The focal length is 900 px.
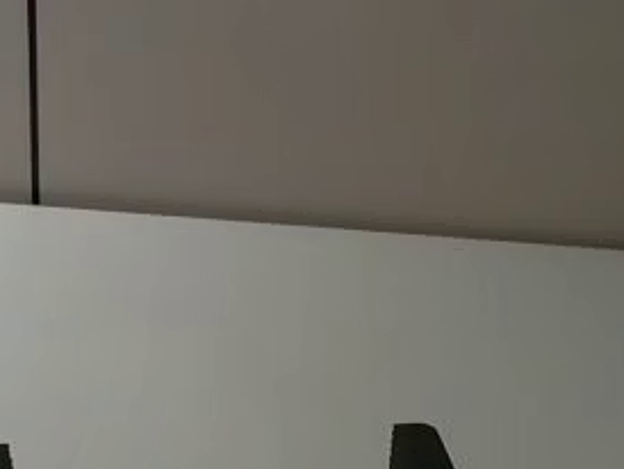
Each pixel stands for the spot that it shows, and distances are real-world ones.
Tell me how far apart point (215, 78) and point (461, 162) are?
0.468ft

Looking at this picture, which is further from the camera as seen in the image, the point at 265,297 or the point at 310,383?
the point at 265,297

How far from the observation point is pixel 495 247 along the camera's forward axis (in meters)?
0.515

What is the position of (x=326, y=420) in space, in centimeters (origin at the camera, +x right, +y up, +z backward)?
(0.6, -8.3, -40.4)

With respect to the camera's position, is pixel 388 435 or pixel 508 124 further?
pixel 508 124

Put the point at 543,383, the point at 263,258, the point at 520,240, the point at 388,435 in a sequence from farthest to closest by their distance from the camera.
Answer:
the point at 520,240 → the point at 263,258 → the point at 543,383 → the point at 388,435

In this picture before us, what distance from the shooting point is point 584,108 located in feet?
1.603

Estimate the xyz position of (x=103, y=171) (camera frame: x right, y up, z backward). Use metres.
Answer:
(-0.117, 0.035, -0.492)

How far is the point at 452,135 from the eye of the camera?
49.4 cm

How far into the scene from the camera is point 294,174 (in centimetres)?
50.3

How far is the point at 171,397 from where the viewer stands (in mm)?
397

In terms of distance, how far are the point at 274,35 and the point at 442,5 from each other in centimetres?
8.2

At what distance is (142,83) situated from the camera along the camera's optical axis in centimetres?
46.2

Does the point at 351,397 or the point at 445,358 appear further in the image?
the point at 445,358

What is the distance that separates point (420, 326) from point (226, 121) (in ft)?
0.480

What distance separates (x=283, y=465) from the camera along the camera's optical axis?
380 millimetres

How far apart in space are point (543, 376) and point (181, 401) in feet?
0.569

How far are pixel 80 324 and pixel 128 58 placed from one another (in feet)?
0.454

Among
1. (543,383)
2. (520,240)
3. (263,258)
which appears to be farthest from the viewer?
(520,240)

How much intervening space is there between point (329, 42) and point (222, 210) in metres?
0.118

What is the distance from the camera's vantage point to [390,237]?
0.509 meters

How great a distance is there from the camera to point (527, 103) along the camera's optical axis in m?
0.485

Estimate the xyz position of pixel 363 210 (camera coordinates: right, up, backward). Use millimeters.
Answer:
(28, 14, -522)
